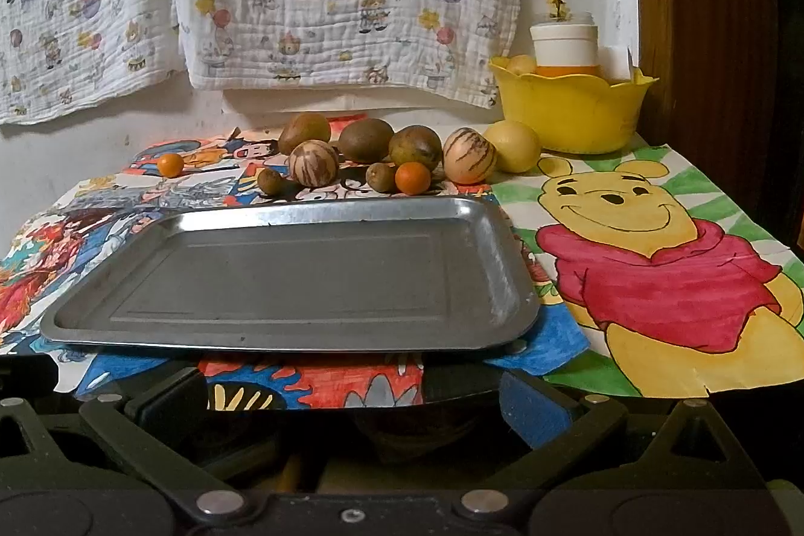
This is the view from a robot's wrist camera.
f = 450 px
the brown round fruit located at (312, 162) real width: 5.0 centimetres
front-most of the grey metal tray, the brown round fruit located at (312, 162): the grey metal tray
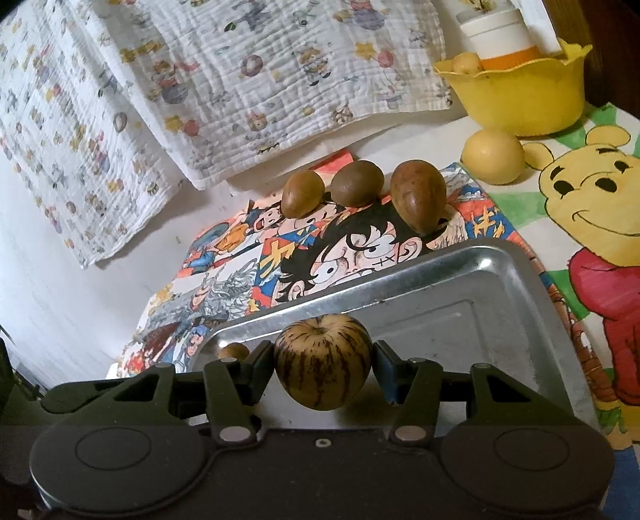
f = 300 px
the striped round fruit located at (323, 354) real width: 4.1 centimetres
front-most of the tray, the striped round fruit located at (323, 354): the striped round fruit
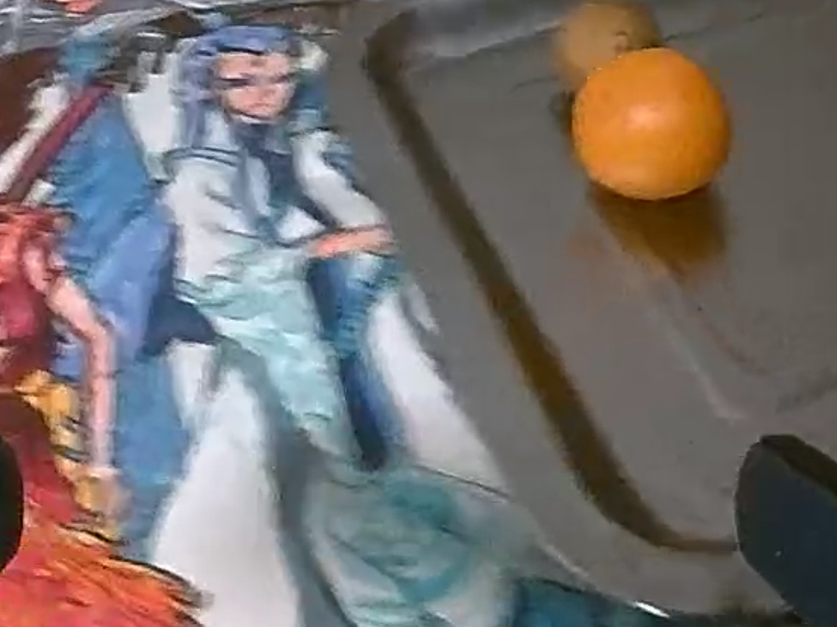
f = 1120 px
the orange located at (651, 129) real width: 3.5 centimetres
